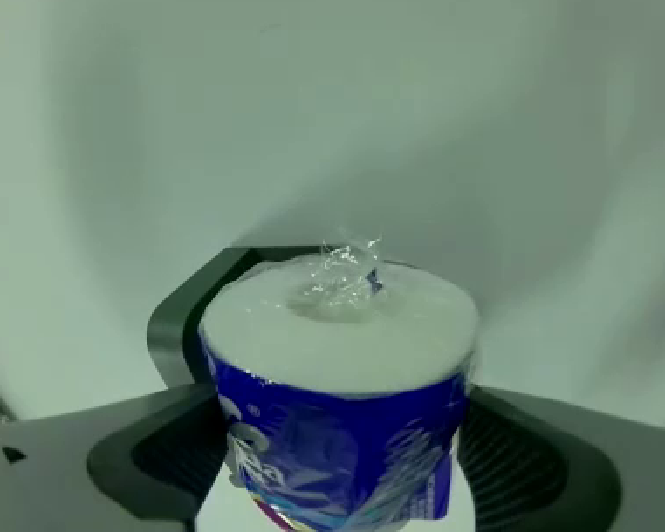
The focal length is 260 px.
Estimate how far from the lens the surface at (409,150) is. (in millimetres)
approximately 142 millimeters
Is the surface at (306,115) further away from the camera than the surface at (226,252)?
no
How far does the surface at (507,353) lie from the point of view of this shot in millimetres?
approximately 200 millimeters
If I'm looking through this camera, how far away is the surface at (503,236) in millimetres?
approximately 158 millimeters
Judge whether the surface at (414,264) lies more than 91 millimeters away from the camera.
yes
Camera distance of the surface at (248,189) in millimetres?
approximately 160 millimeters
